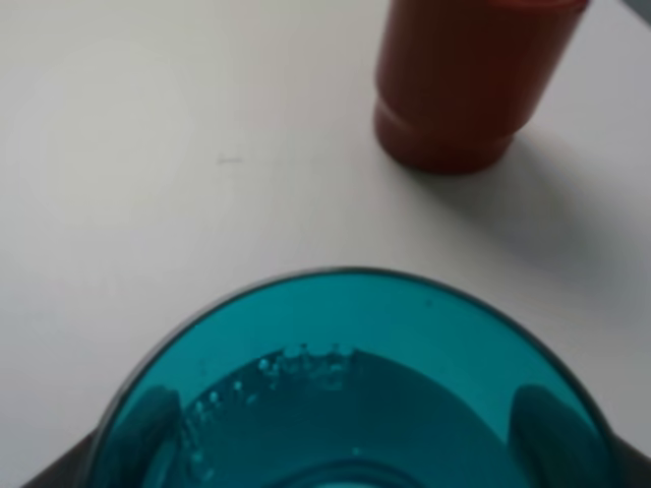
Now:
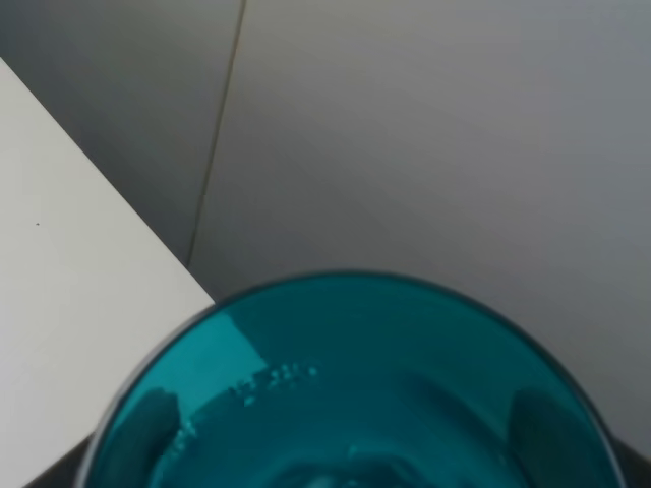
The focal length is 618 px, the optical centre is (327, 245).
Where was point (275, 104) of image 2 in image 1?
out of view
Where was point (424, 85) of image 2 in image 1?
out of view
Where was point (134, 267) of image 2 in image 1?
out of view
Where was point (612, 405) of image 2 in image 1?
out of view
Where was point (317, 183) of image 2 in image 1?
out of view
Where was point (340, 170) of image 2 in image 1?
out of view
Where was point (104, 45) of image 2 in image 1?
out of view
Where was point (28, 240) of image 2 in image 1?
out of view
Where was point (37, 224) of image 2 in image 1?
out of view
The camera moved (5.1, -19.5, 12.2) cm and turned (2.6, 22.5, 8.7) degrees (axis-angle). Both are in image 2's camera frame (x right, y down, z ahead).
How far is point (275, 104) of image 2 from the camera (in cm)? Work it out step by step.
In image 1: out of view, so can't triangulate
Depth by eye ≈ 39.3 cm
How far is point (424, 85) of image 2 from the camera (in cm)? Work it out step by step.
In image 1: out of view, so can't triangulate
Depth by eye ≈ 31.5 cm
